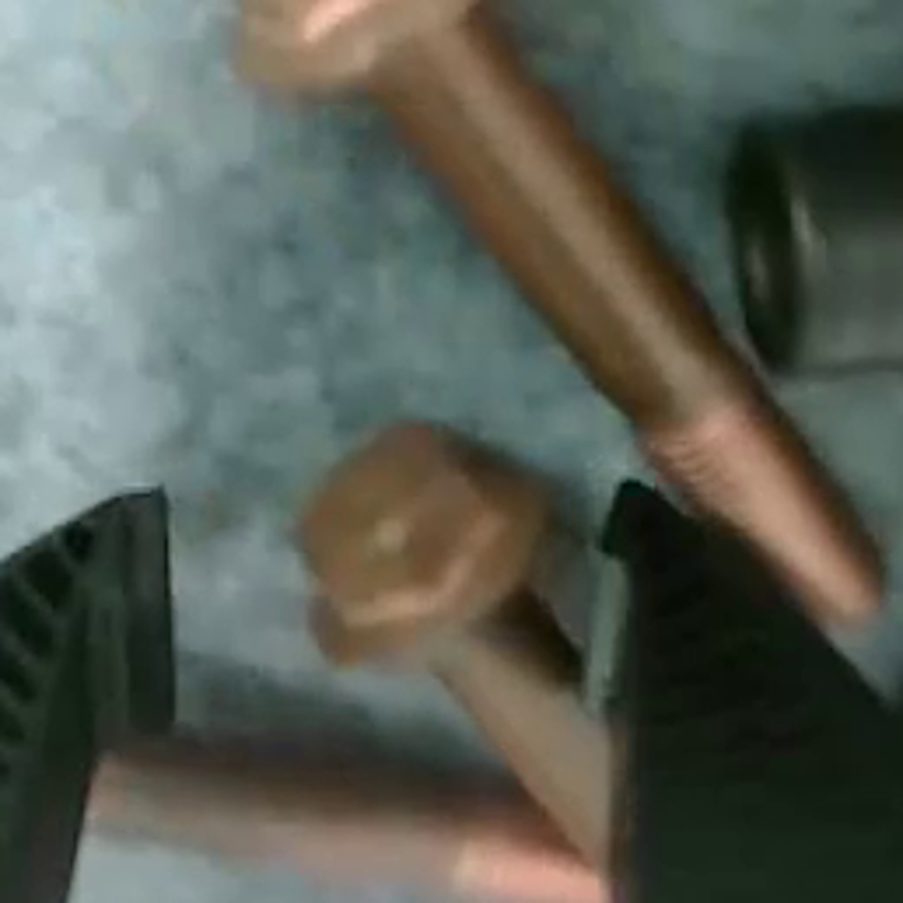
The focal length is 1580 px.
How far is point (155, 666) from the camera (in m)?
0.119
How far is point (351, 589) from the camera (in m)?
0.116
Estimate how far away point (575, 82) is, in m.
0.110
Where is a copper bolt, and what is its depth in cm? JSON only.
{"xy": [344, 817], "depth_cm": 13.3}
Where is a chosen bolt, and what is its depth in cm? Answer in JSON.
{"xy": [421, 533], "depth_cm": 11.5}
